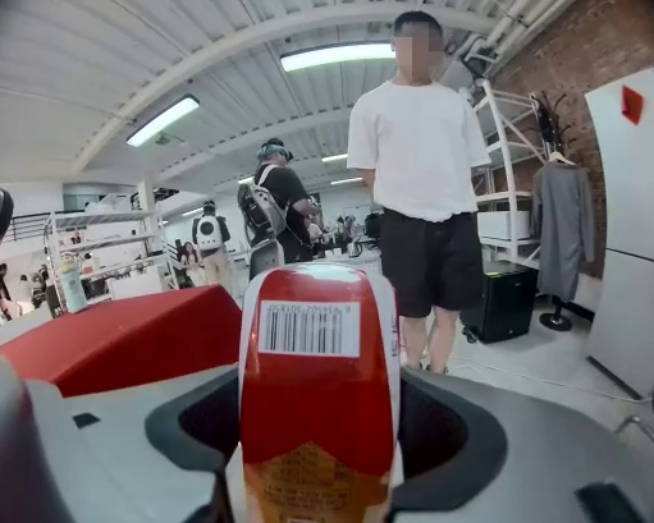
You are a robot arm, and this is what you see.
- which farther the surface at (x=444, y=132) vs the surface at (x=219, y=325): the surface at (x=444, y=132)
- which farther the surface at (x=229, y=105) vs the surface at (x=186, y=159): the surface at (x=186, y=159)
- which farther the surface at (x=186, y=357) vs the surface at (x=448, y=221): the surface at (x=448, y=221)
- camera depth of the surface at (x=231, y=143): 123.5 in
